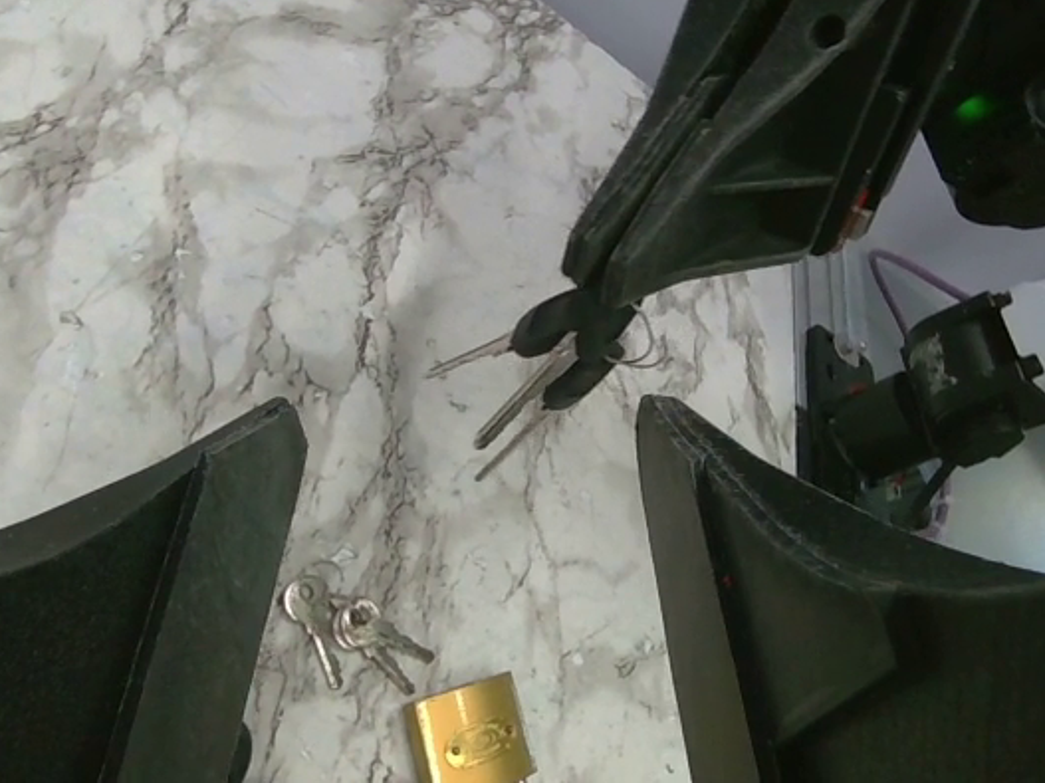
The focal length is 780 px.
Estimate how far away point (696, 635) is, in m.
0.105
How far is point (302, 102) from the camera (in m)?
0.435
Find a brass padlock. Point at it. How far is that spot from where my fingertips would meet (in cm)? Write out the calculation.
Where the fingertips would meet: at (467, 414), depth ≈ 14.9 cm
Brass padlock: at (468, 738), depth ≈ 29.7 cm
Ahead = object depth − fingertip depth = 29.7 − 14.9 = 14.8 cm
Right of the fingertips ≈ -0.7 cm
Down from the fingertips ≈ 14.3 cm
Total distance = √(ahead² + right² + down²) = √(14.8² + (-0.7)² + 14.3²) = 20.6 cm
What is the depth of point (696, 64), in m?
0.189
